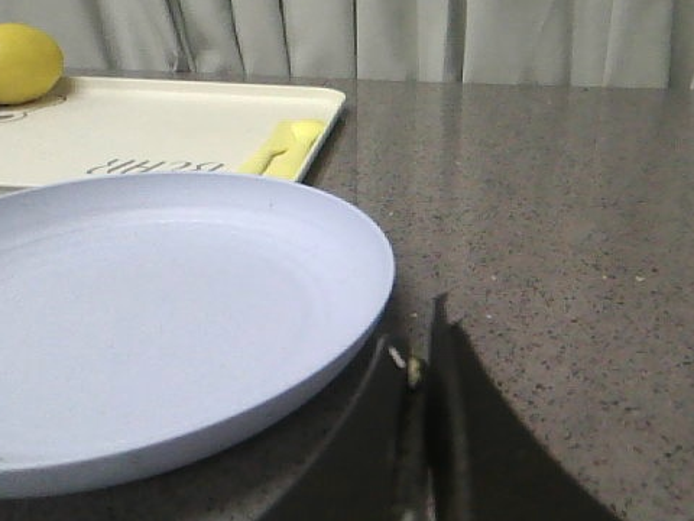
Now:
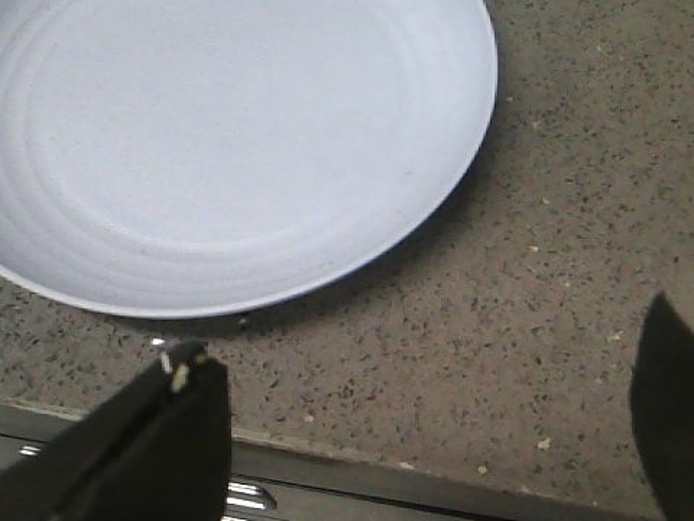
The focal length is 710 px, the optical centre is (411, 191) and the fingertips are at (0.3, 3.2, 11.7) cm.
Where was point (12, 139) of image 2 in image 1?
out of view
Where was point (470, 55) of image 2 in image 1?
[371, 277]
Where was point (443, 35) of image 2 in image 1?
[346, 268]
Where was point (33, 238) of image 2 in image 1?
out of view
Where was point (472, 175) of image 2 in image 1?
[366, 358]
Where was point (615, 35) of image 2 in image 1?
[506, 269]
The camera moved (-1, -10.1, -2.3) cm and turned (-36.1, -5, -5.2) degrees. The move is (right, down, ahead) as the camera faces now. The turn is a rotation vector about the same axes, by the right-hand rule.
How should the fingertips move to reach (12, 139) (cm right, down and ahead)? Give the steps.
In image 1: out of view, so can't triangulate
Estimated depth ~ 28.9 cm
Right of the camera = (x - centre x) * depth / focal length = (12 - 411) * 28.9 / 710 = -16.2 cm
Down from the camera = (y - centre y) * depth / focal length = (139 - 191) * 28.9 / 710 = -2.1 cm
Offset = (right, down, depth) - fingertips = (-16.2, -2.1, 28.9) - (0.3, 3.2, 11.7) = (-16.5, -5.3, 17.2) cm
Between the fingers? no
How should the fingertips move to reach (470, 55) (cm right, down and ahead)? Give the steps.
In image 1: (371, 277)
Lens distortion: small
Corrected for the turn = (371, 277) rotated by (36.1, 5, 5.2) degrees = (448, -207)
Shift in y = -207 - 55 = -262 px
Pixels from centre = -207 - 191 = -398 px
Depth = (focal length * move down - pixels from centre * move ahead) / shift = (710 * (-10.1) - (-398) * (-2.3)) / (-262) = (-7171 - 915.4) / (-262) = -8086.4 / (-262) = 30.9 cm
Right of the camera = (x - centre x) * depth / focal length = (470 - 411) * 30.9 / 710 = 2.6 cm
Down from the camera = (y - centre y) * depth / focal length = (55 - 191) * 30.9 / 710 = -5.9 cm
Offset = (right, down, depth) - fingertips = (2.6, -5.9, 30.9) - (0.3, 3.2, 11.7) = (2.3, -9.1, 19.2) cm
Between the fingers? no
